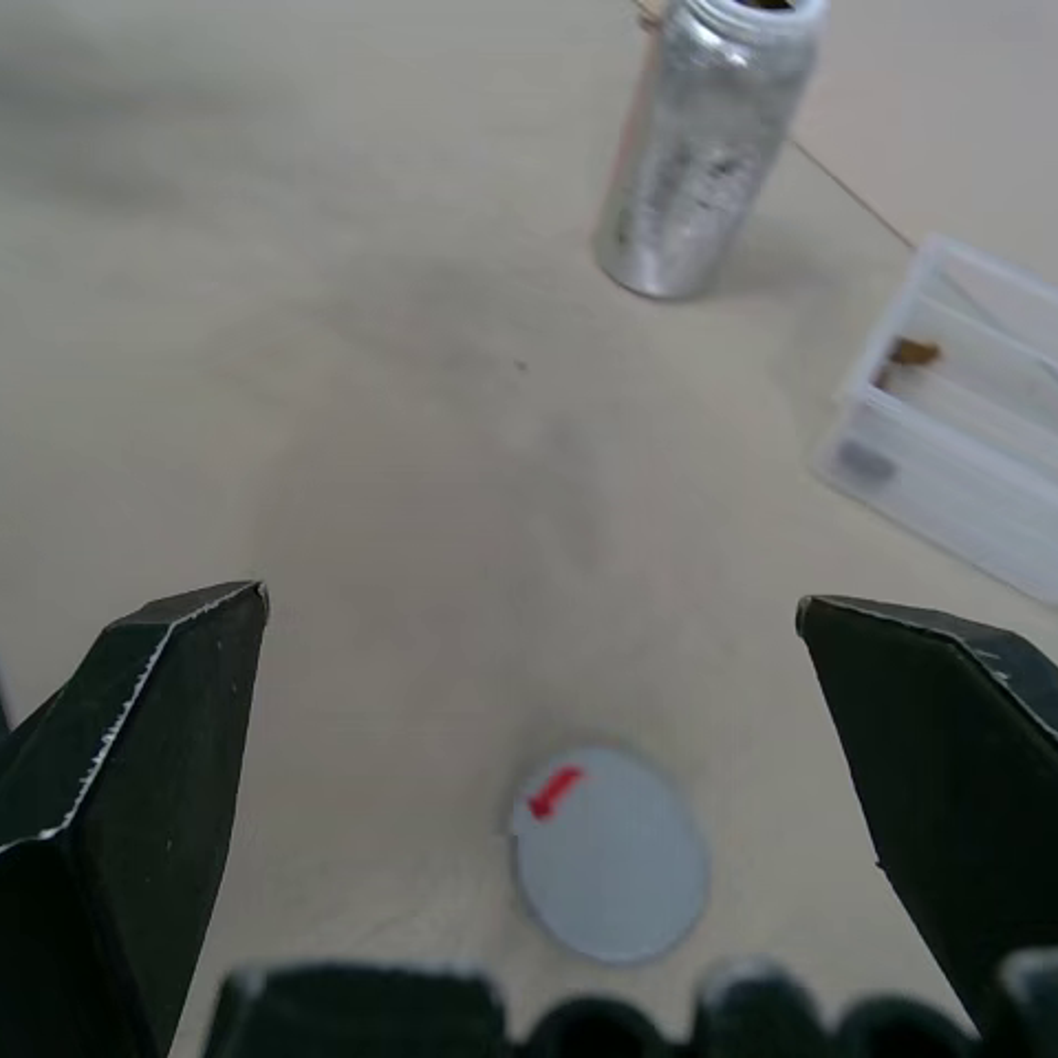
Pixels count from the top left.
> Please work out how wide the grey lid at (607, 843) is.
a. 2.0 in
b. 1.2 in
a.
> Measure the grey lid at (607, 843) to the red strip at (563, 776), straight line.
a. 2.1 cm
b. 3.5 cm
a.
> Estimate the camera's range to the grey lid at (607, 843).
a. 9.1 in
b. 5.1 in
a.
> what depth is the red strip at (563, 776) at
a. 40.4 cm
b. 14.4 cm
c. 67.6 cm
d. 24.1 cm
d.
